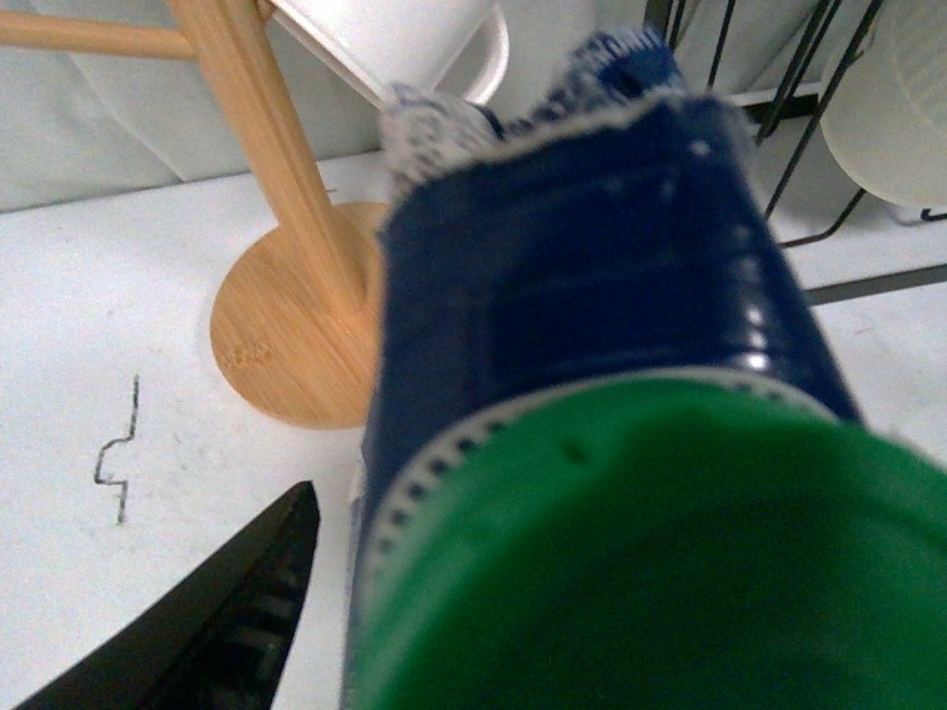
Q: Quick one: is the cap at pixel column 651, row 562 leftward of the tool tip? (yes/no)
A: no
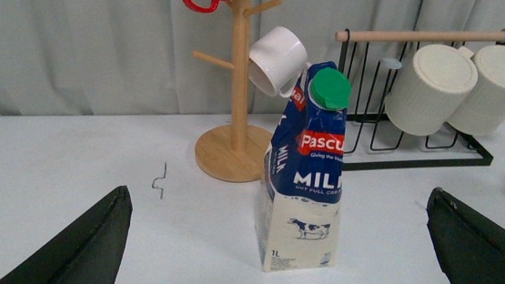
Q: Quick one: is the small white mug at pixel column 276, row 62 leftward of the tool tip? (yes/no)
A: no
